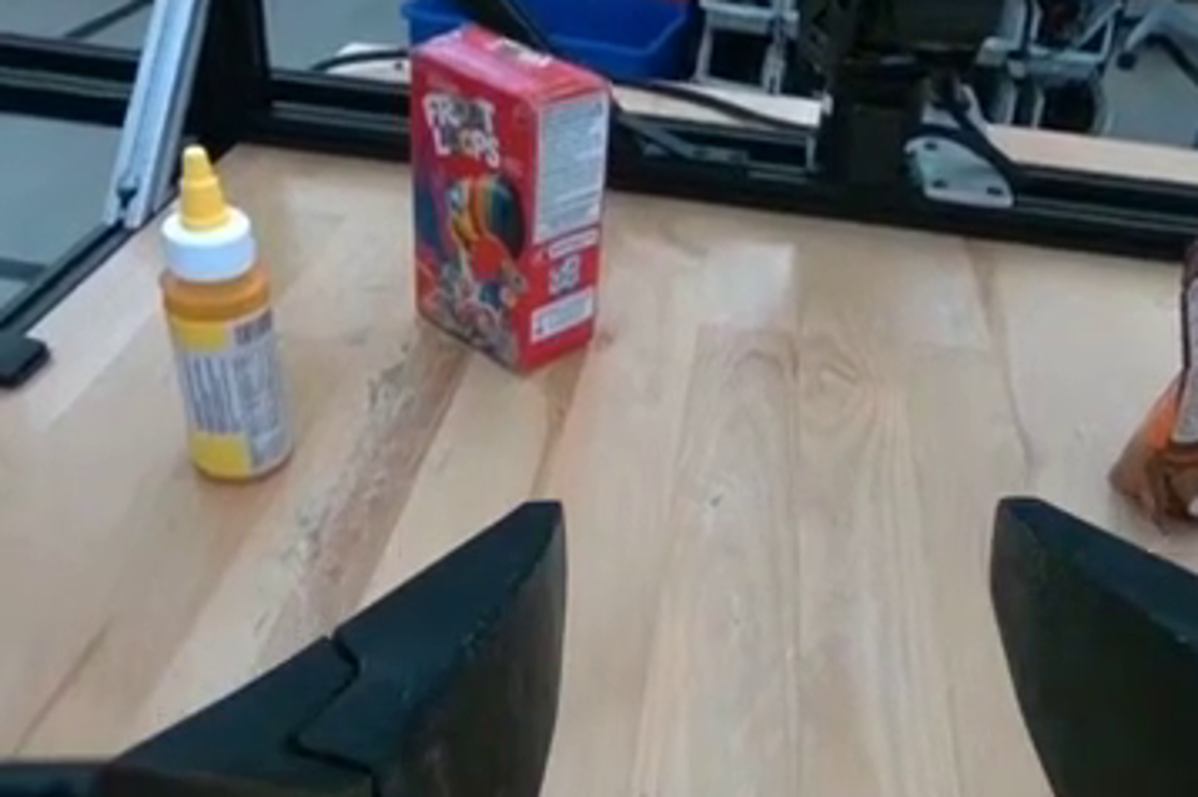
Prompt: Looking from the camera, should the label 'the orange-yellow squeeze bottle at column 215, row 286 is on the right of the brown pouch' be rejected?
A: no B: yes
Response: B

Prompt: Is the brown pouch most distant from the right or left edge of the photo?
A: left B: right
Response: A

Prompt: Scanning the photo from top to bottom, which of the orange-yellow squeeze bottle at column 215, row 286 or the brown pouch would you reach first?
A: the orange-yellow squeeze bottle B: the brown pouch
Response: A

